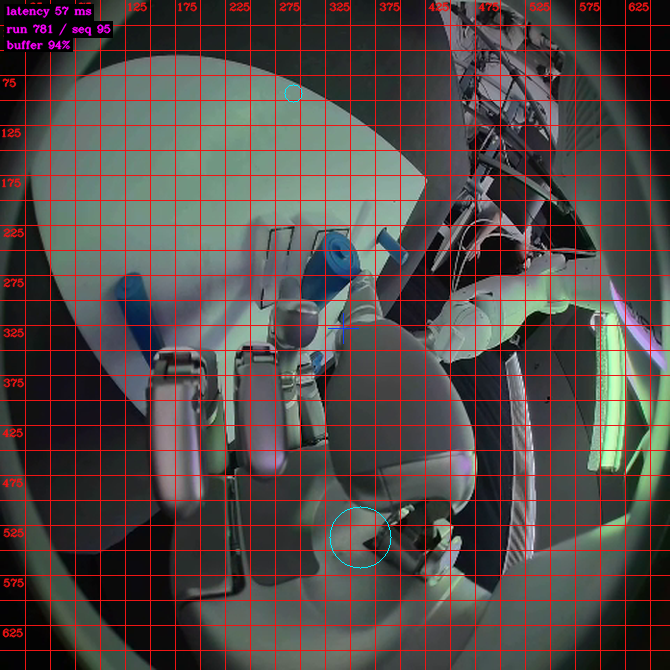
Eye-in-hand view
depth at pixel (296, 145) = 8.6cm
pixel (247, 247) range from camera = 10.8cm
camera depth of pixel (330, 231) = 12.7cm
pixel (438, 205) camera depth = 38.3cm
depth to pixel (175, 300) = 8.6cm
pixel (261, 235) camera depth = 10.4cm
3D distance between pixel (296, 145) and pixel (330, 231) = 5.3cm
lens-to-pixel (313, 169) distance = 10.5cm
